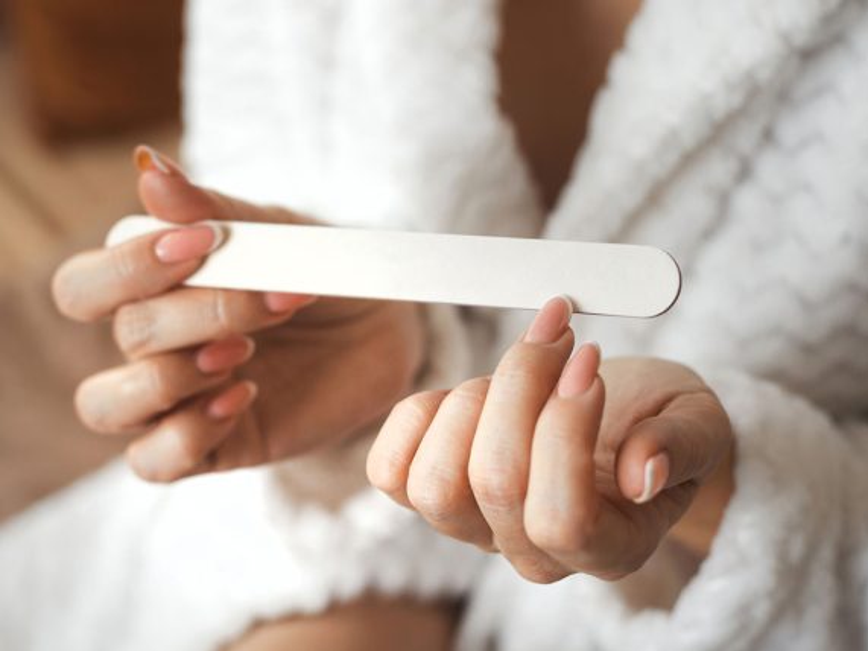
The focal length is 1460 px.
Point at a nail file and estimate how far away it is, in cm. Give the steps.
Pixel: (430, 266)
Edge pixels: (111, 244), (677, 285)
Span in pixels = sqrt((677 - 111)^2 + (285 - 244)^2) = 567 px
Actual span: about 17.3 cm
Distance = focal length * actual span / span in pixels = 1460 * 17.3 / 567 = 44.5 cm
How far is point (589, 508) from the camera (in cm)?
39.9
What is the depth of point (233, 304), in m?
0.494
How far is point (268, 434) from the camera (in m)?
0.563
